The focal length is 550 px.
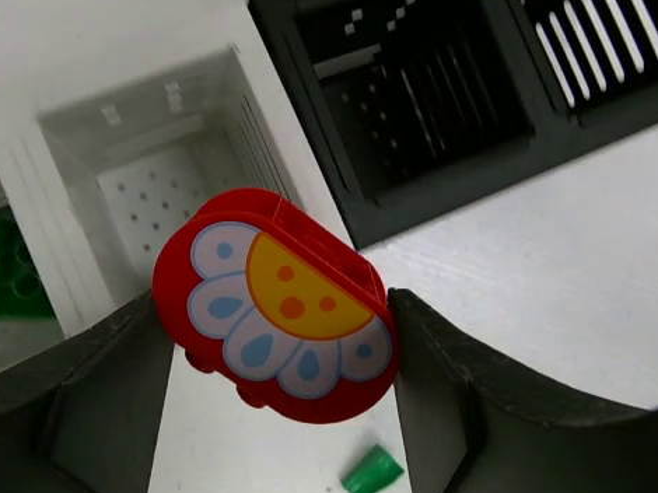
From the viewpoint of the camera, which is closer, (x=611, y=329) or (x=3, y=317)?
(x=3, y=317)

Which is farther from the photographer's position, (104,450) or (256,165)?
(256,165)

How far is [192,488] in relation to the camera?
0.993ft

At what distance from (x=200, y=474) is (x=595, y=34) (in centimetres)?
31.8

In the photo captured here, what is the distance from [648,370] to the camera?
0.37 metres

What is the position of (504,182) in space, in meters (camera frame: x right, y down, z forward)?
(0.068, -0.025, 0.216)

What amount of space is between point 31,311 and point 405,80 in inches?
8.78

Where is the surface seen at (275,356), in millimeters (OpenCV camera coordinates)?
(-13, 26, 130)

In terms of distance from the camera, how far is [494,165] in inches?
8.48

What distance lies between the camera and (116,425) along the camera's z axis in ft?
0.34

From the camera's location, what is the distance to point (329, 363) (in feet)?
0.43

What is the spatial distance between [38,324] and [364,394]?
0.710 feet

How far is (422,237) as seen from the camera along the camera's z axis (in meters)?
0.34

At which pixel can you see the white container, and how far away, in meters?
[255,121], 0.216 meters

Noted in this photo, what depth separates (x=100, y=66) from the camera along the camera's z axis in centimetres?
18.5

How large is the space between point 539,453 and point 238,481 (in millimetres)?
285

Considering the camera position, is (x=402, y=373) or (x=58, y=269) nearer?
(x=402, y=373)

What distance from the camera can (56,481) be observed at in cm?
7.8
